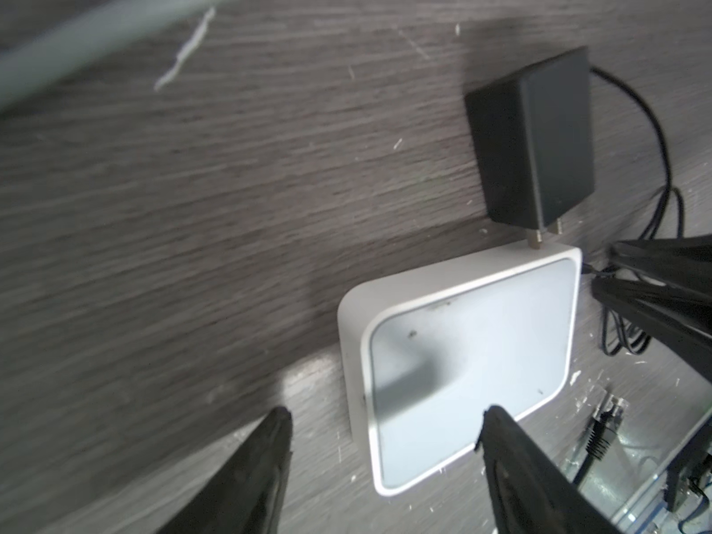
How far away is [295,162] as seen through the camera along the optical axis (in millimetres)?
90

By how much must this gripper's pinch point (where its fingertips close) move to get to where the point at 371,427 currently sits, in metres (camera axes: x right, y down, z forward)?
(-0.003, 0.000, 0.001)

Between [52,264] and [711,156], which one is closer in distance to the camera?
[52,264]

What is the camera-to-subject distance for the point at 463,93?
0.10 meters

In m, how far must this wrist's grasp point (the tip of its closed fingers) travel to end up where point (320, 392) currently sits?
0.03

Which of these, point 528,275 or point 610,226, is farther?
point 610,226

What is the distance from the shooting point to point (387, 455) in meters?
0.10

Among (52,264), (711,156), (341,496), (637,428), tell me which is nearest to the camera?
(52,264)

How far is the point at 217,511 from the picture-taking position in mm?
62

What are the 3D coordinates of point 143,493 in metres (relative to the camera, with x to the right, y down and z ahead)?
(-0.063, 0.064, 0.099)

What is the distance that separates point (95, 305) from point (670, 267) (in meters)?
0.20

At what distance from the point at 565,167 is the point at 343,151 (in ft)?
0.26

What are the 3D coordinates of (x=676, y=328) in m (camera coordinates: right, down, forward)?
(0.135, 0.024, 0.113)

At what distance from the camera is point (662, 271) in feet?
0.37

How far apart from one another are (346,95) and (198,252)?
0.06 m

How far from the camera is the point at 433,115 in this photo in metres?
0.10

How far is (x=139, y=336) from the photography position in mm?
88

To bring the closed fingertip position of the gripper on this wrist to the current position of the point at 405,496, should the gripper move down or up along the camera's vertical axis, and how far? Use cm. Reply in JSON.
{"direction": "down", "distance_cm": 5.6}

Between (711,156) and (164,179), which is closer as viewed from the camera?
(164,179)

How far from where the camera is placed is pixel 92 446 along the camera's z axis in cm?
9.1

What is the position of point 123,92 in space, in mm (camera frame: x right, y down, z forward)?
(-53, -38, 73)

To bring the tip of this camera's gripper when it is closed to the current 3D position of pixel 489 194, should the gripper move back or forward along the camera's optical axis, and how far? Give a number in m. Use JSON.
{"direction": "forward", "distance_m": 0.021}

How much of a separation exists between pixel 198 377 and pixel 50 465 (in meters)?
0.04

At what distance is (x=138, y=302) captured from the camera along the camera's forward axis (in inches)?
3.37

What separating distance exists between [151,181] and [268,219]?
0.095ft

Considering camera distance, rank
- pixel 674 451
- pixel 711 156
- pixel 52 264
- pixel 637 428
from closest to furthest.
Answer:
pixel 52 264
pixel 711 156
pixel 637 428
pixel 674 451

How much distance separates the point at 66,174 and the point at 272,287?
2.07 inches
